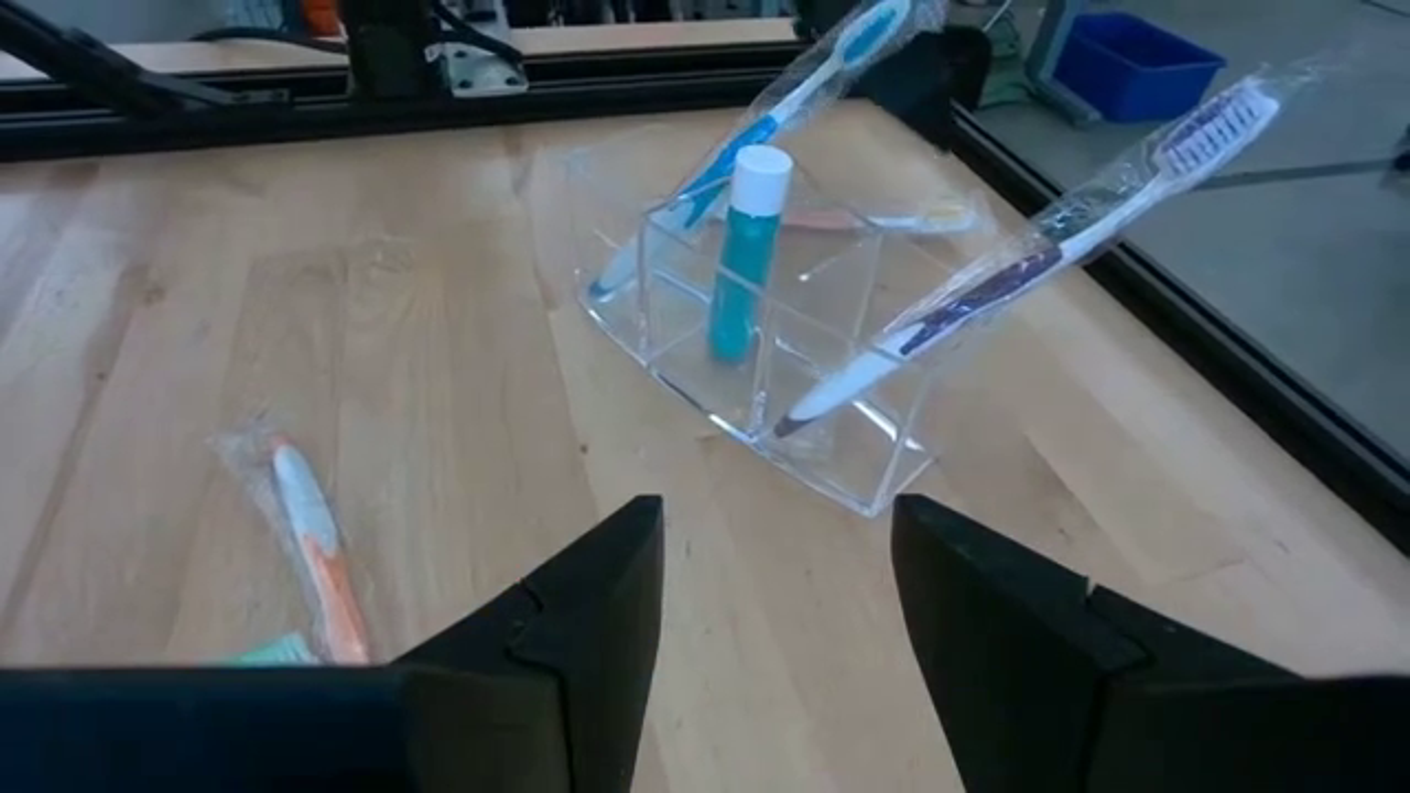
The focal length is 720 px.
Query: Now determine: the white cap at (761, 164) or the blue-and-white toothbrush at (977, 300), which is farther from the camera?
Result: the white cap
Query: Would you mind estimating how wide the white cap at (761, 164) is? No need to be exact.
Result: 2 cm
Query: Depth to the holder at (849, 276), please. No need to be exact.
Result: 39 cm
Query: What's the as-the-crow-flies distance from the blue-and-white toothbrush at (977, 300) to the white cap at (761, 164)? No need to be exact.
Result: 11 cm
